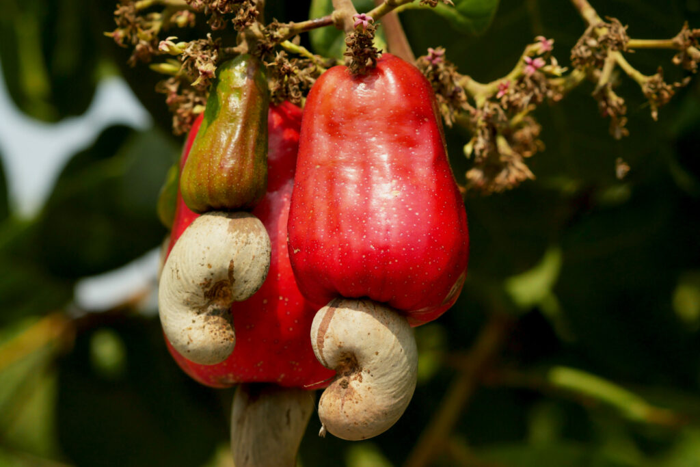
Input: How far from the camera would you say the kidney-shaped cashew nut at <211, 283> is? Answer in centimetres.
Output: Its depth is about 27.5 centimetres.
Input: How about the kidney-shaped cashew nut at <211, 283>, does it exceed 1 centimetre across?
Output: Yes
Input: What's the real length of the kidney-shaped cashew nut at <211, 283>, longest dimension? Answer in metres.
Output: About 0.038 metres.
